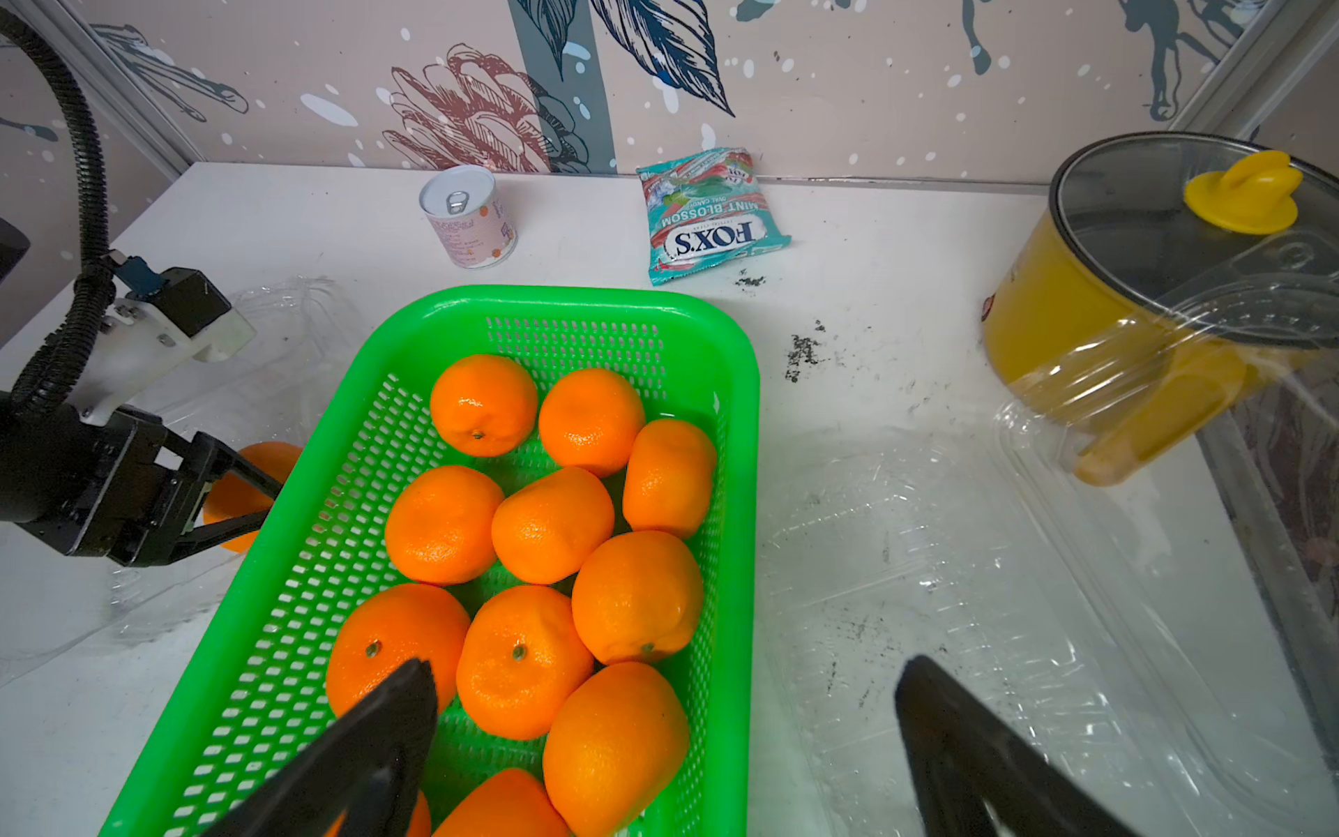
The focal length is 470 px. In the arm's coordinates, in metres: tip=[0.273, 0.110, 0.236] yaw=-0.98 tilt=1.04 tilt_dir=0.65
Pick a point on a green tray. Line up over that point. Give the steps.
Green tray: at (244, 713)
Where the gripper would land: (699, 715)
Offset right in the picture: about -0.230 m
Offset up in the picture: about -0.001 m
Picture right, in the arm's axes = (cos(yaw), sin(yaw)) = (cos(-0.98), sin(-0.98)) = (0.557, -0.830)
Picture up, in the arm's axes = (-sin(yaw), cos(yaw)) = (0.830, 0.557)
Move = offset right * picture right + offset up * picture up = -0.230 * (0.557, -0.830) + (-0.001) * (0.830, 0.557) = (-0.129, 0.190) m
Target = tip + move = (0.273, 0.110) + (-0.129, 0.190) = (0.144, 0.300) m
Distance to move = sqrt((-0.129)^2 + 0.190^2) = 0.230 m
Lined up before moving (within 0.02 m)? 0.230 >= 0.02, so no
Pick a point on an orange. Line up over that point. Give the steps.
Orange: at (527, 660)
Where the gripper would land: (699, 715)
Offset right in the picture: about -0.092 m
Offset up in the picture: about 0.023 m
Picture right, in the arm's axes = (cos(yaw), sin(yaw)) = (cos(-0.98), sin(-0.98)) = (0.557, -0.830)
Picture up, in the arm's axes = (-sin(yaw), cos(yaw)) = (0.830, 0.557)
Move = offset right * picture right + offset up * picture up = -0.092 * (0.557, -0.830) + 0.023 * (0.830, 0.557) = (-0.032, 0.089) m
Target = tip + move = (0.273, 0.110) + (-0.032, 0.089) = (0.241, 0.199) m
Distance to move = sqrt((-0.032)^2 + 0.089^2) = 0.095 m
Lined up before moving (within 0.02 m)? 0.095 >= 0.02, so no
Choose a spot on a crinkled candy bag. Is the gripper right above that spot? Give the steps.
Crinkled candy bag: at (713, 224)
Where the gripper would land: (699, 715)
Offset right in the picture: about 0.025 m
Offset up in the picture: about 0.380 m
Picture right, in the arm's axes = (cos(yaw), sin(yaw)) = (cos(-0.98), sin(-0.98)) = (0.557, -0.830)
Picture up, in the arm's axes = (-sin(yaw), cos(yaw)) = (0.830, 0.557)
Move = offset right * picture right + offset up * picture up = 0.025 * (0.557, -0.830) + 0.380 * (0.830, 0.557) = (0.329, 0.191) m
Target = tip + move = (0.273, 0.110) + (0.329, 0.191) = (0.602, 0.301) m
Distance to move = sqrt(0.329^2 + 0.191^2) = 0.380 m
Lined up (within 0.02 m)? 0.380 >= 0.02, so no
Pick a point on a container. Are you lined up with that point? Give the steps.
Container: at (1146, 315)
Where the gripper would land: (699, 715)
Offset right in the picture: about 0.251 m
Offset up in the picture: about 0.173 m
Picture right, in the arm's axes = (cos(yaw), sin(yaw)) = (cos(-0.98), sin(-0.98)) = (0.557, -0.830)
Picture up, in the arm's axes = (-sin(yaw), cos(yaw)) = (0.830, 0.557)
Move = offset right * picture right + offset up * picture up = 0.251 * (0.557, -0.830) + 0.173 * (0.830, 0.557) = (0.283, -0.112) m
Target = tip + move = (0.273, 0.110) + (0.283, -0.112) = (0.556, -0.002) m
Distance to move = sqrt(0.283^2 + (-0.112)^2) = 0.304 m
Lined up (within 0.02 m)? 0.304 >= 0.02, so no
